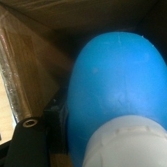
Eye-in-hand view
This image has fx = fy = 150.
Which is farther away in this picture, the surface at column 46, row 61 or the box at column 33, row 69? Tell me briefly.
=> Farther: the surface at column 46, row 61
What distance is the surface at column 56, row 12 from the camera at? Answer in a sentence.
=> Its depth is about 81 mm.
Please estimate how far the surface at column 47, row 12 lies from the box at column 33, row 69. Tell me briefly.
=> 36 mm or so.
